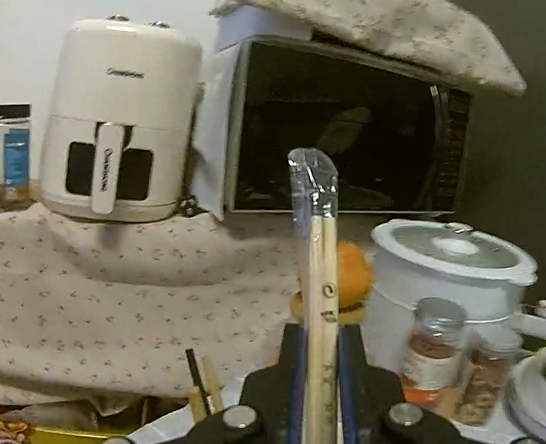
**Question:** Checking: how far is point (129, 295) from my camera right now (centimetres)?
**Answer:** 58.6 centimetres or so.

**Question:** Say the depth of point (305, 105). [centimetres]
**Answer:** 56.4 centimetres.

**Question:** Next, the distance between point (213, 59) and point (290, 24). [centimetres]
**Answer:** ~17.5 centimetres

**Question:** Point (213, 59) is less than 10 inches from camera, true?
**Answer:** No.

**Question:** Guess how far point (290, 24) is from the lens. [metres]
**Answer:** About 0.507 metres.

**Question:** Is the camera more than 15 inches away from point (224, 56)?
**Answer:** Yes.

